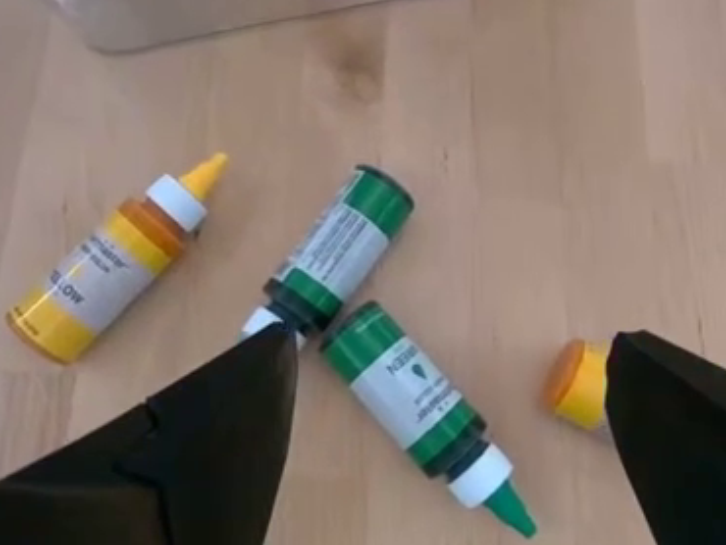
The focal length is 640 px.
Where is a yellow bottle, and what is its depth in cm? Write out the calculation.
Position in the image: (116, 265)
Edge pixels: (34, 344), (226, 159)
Span in the image = sqrt((226 - 34)**2 + (344 - 159)**2) = 267 px
True span ~ 11.8 cm
Distance = focal length * true span / span in the image = 640 * 11.8 / 267 = 28.3 cm
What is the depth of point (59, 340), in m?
0.278
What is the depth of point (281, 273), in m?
0.286
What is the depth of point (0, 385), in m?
0.299
